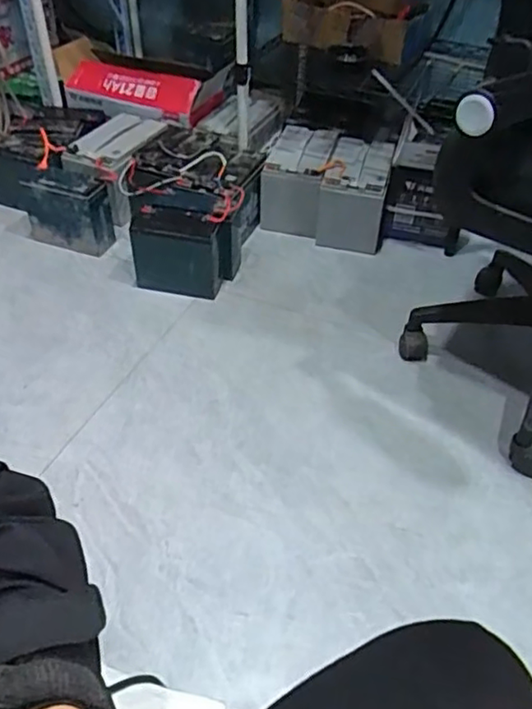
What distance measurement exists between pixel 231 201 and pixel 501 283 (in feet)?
2.003

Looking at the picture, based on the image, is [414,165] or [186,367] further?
[414,165]

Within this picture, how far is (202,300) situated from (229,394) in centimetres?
25.8

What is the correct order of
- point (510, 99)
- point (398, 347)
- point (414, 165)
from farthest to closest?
point (414, 165), point (398, 347), point (510, 99)

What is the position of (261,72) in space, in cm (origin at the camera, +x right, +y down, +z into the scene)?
(-1.2, -78.1, 166.1)

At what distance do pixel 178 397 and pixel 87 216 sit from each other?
1.633 feet

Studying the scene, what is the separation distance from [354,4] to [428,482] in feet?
3.763

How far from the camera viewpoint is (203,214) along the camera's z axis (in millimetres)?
1272

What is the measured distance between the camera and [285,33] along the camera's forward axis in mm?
1513

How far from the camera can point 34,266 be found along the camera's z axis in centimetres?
140.5

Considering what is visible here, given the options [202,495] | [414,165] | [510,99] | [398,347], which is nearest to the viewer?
[510,99]

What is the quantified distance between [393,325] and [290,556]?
55.9 cm

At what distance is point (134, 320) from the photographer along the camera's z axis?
129.7 cm

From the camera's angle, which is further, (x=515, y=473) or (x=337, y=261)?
(x=337, y=261)

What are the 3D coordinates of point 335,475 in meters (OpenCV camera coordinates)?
(0.115, 0.200, 1.014)

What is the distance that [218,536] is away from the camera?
0.934 m

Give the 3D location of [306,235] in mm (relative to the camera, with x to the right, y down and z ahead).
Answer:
(100, -297, 1506)

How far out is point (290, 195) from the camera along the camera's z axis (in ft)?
4.770

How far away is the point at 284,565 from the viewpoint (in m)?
0.904

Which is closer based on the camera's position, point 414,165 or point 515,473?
point 515,473

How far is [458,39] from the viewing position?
1.495 m

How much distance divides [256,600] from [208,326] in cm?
59.9

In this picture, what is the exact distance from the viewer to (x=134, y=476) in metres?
0.990
